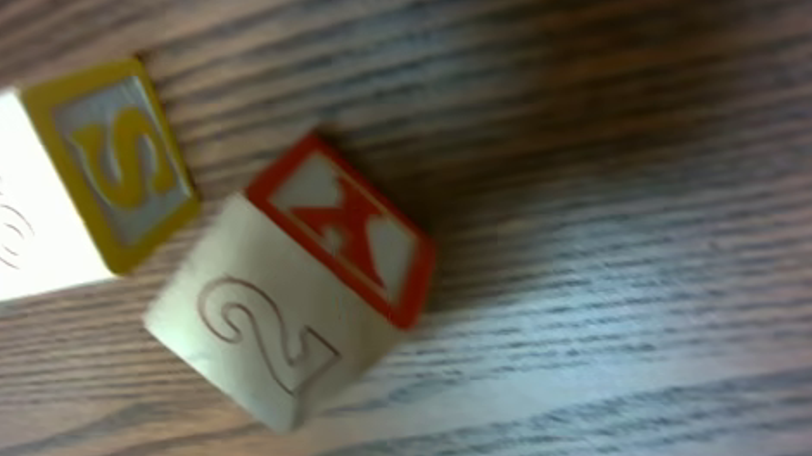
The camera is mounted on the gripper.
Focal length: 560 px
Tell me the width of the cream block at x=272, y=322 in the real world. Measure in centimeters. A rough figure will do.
4 cm
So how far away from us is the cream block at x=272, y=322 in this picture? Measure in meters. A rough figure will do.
0.08 m
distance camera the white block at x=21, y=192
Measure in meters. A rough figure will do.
0.08 m
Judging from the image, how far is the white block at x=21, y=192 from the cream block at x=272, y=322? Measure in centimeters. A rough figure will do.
4 cm
